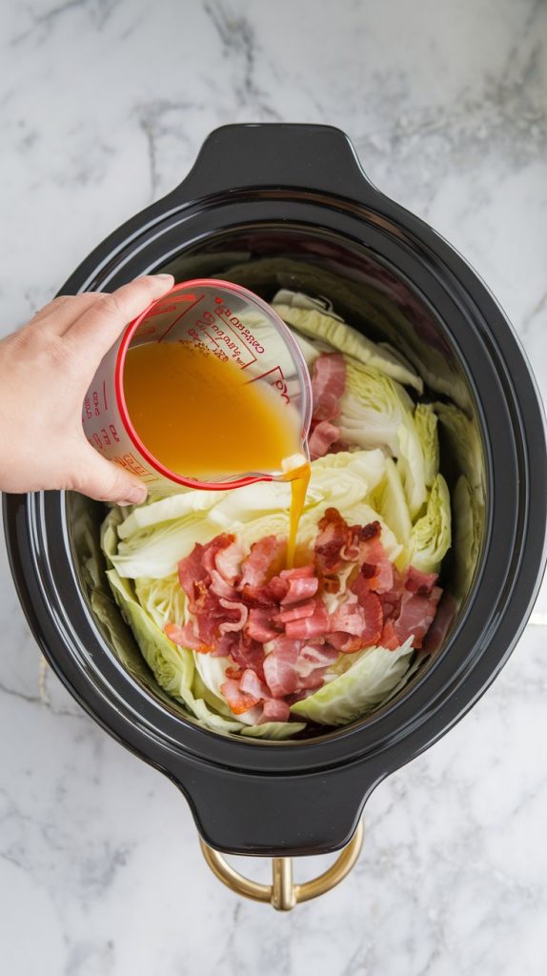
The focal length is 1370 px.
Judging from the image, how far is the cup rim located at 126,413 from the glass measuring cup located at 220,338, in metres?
It's about 0.087 m.
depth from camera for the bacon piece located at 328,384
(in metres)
I'd say 0.827 m.
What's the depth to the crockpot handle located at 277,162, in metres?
About 0.733 m.
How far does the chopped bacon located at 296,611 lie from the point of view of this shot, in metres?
0.782 m from the camera.
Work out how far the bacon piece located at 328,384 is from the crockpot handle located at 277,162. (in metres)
Around 0.150 m.
